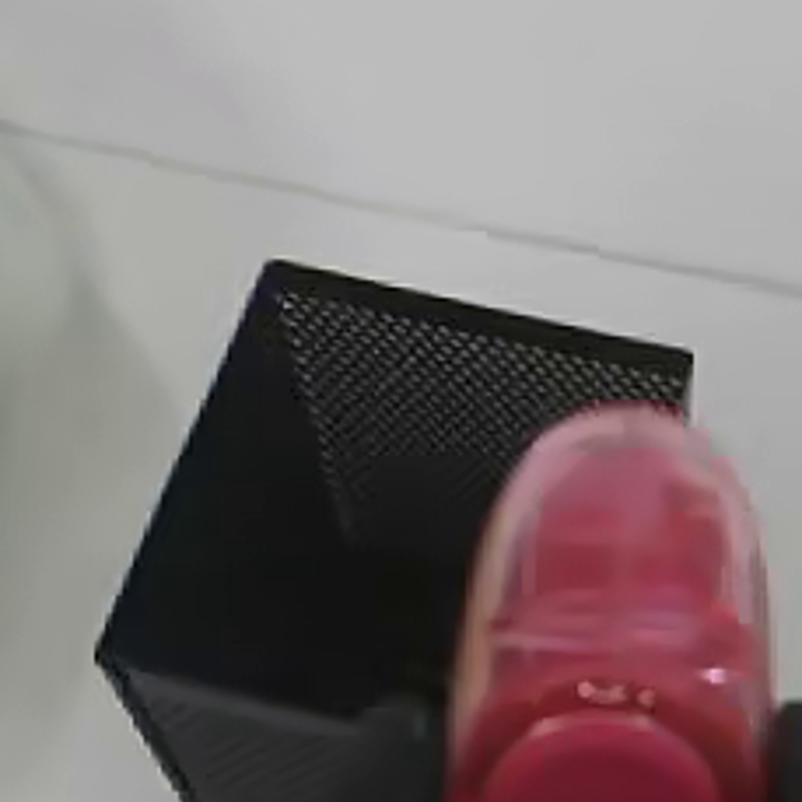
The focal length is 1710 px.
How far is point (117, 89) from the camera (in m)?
0.435
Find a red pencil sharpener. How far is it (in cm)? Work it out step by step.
Pixel: (600, 719)
Opposite edges: (449, 717), (763, 738)
Size in pixels = √((763 - 449)² + (738 - 717)²) = 315 px
Real size ≈ 1.9 cm
Depth = focal length × real size / size in pixels = 1710 × 1.9 / 315 = 10.3 cm
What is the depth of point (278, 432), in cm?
29.1
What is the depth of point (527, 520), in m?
0.118
